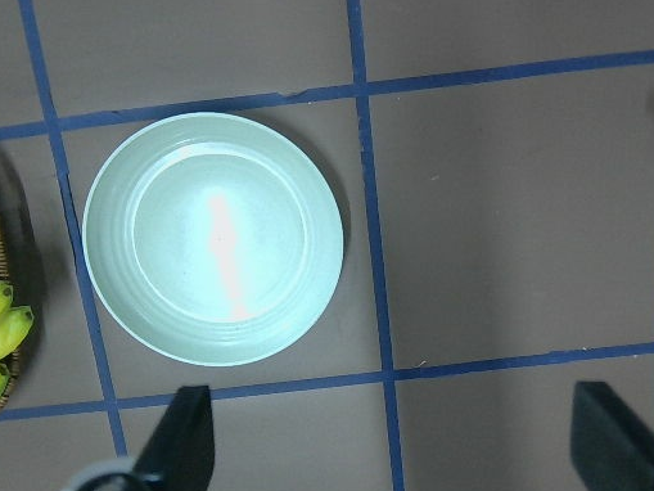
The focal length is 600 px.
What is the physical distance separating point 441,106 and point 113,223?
0.876 feet

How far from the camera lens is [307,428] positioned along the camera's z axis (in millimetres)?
521

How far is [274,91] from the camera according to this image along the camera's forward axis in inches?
18.02

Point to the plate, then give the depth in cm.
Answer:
(212, 238), 47.9 cm

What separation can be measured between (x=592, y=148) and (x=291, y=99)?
0.776ft

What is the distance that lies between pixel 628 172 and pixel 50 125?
450mm

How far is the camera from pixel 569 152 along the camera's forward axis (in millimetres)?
461

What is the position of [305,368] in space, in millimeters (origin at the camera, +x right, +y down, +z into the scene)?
(-18, 104, 508)

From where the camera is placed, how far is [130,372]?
51.3cm

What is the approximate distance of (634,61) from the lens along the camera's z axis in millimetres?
445

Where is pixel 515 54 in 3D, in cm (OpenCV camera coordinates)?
(14.1, -14.3, 44.6)

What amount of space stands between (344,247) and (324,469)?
0.666 feet

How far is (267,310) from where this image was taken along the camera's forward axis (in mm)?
488

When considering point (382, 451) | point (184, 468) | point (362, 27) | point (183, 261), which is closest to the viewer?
point (184, 468)

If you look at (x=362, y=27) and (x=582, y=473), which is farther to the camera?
(x=362, y=27)

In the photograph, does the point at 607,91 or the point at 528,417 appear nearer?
the point at 607,91

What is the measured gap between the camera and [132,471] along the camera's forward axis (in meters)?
0.110

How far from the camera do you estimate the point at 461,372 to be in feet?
1.658
